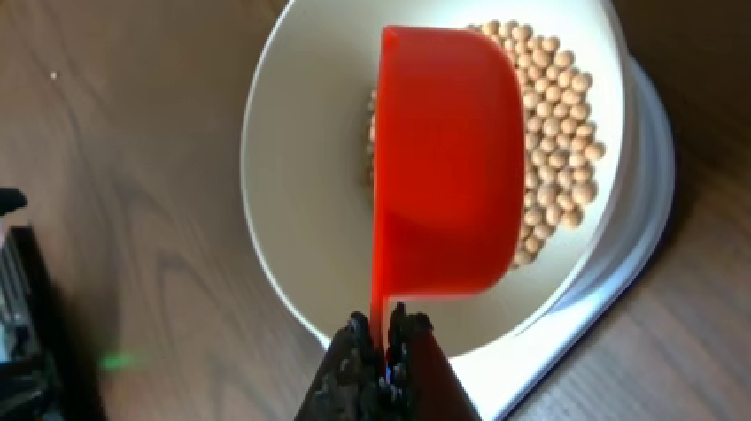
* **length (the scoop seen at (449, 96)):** 50 mm
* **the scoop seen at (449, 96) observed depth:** 100 mm
